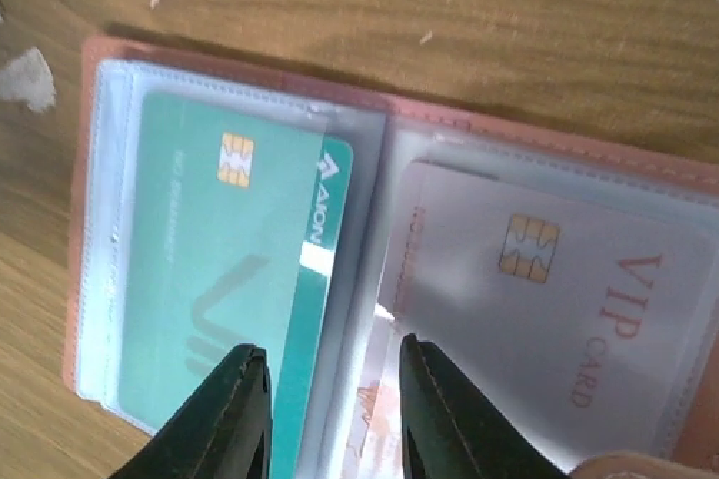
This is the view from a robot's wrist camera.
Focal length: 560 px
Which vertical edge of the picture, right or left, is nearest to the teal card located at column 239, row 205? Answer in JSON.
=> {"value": "left"}
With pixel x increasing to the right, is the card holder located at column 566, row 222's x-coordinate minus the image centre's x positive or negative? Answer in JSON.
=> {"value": "positive"}
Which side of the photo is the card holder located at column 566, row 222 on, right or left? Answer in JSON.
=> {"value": "right"}
